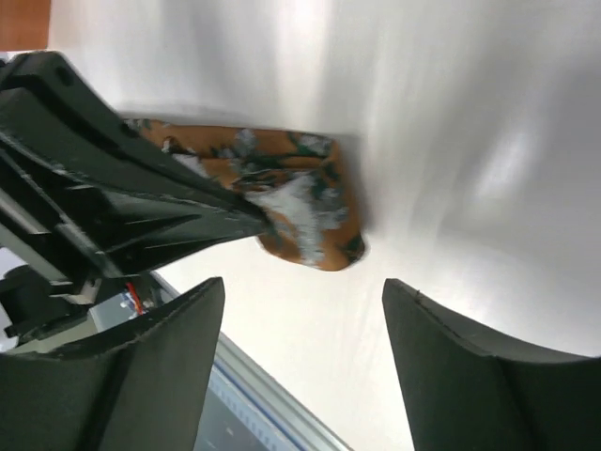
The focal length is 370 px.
Q: camera to pixel 154,262 longer than camera to pixel 197,320?
A: yes
Q: How far off is pixel 425,280 from whoever took this picture? In inches, please.
A: 8 in
Q: What depth does the camera see pixel 375,427 at? In inches, please.
A: 12 in
Q: Which sits in front relative to the camera, pixel 432,334 or pixel 189,106?
A: pixel 432,334
Q: From this vantage point, how far off is pixel 478,362? In inches, please.
A: 3 in
Q: Distance, pixel 375,427 to pixel 478,362? In inches, please.
A: 10 in
